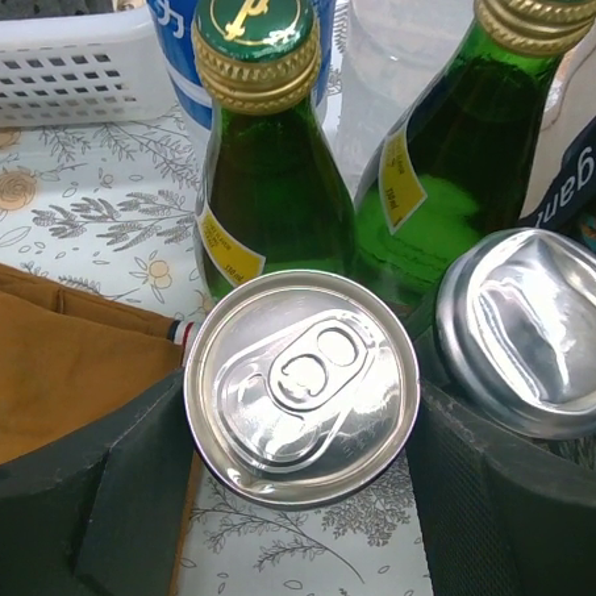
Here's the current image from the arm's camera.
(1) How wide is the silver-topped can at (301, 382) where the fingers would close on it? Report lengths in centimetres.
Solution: Around 5.3 cm, I'd say.
